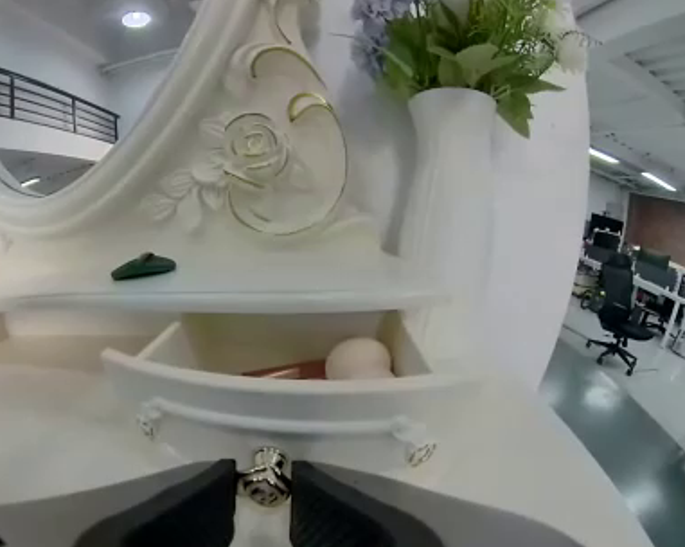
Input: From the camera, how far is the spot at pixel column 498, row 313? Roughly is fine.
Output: It's 26 centimeters away.
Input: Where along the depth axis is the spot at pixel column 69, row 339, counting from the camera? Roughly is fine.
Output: The spot at pixel column 69, row 339 sits about 22 centimeters away.
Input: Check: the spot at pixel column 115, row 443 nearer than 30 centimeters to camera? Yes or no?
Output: yes
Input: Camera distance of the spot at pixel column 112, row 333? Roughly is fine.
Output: Its depth is about 23 centimeters.
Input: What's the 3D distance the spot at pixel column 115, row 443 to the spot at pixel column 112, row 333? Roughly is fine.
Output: Approximately 18 centimeters.
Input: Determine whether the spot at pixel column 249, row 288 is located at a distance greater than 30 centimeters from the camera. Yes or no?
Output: no
